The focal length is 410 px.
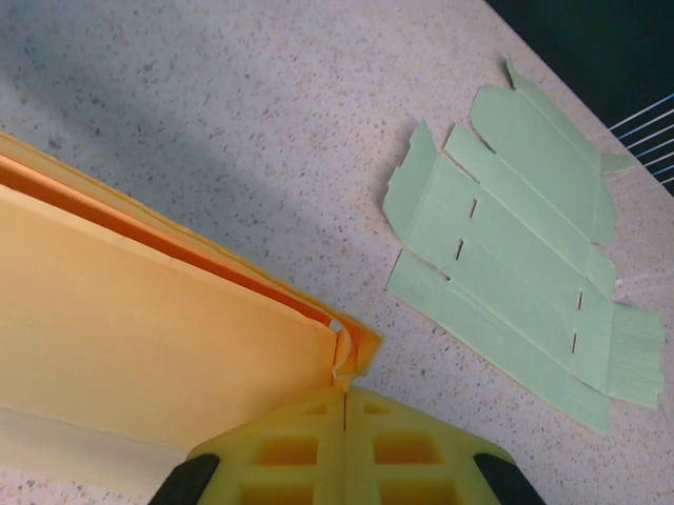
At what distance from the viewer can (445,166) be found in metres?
0.345

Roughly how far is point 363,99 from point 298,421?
0.967ft

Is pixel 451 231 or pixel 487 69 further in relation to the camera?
pixel 487 69

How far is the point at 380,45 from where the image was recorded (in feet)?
1.155

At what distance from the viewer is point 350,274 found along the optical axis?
10.75 inches

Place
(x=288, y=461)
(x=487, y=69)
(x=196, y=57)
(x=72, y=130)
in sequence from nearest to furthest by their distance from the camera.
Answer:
(x=288, y=461), (x=72, y=130), (x=196, y=57), (x=487, y=69)

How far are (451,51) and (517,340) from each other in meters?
0.278

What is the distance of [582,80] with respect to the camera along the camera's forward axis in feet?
1.575

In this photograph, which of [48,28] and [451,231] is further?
[451,231]

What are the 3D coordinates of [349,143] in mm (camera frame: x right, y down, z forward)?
(8, -84, 304)

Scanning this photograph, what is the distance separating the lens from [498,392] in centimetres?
30.5

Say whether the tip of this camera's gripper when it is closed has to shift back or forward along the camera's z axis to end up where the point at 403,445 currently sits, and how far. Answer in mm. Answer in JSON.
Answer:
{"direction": "back", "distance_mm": 21}

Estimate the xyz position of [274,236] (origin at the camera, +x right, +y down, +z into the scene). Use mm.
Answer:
(-40, -13, 255)

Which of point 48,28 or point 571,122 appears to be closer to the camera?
point 48,28

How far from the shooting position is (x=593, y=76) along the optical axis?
472mm

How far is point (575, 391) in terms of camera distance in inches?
13.51

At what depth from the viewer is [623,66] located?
453 millimetres

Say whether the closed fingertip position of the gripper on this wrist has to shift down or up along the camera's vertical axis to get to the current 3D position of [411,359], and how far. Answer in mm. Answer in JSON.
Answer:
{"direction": "down", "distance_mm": 34}

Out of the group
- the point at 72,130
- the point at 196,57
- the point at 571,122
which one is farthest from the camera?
the point at 571,122

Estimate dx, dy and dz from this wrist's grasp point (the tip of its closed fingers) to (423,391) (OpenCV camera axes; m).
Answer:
(0.056, 0.056, 0.181)

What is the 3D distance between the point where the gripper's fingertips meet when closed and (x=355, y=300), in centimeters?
17.7

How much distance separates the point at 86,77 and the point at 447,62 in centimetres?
30.6

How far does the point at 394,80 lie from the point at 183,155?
0.642 ft

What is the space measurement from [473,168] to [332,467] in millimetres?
340

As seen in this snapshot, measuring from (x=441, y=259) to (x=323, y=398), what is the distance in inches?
9.59

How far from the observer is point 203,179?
244mm

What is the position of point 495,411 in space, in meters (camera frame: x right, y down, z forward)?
(0.114, 0.113, 0.299)
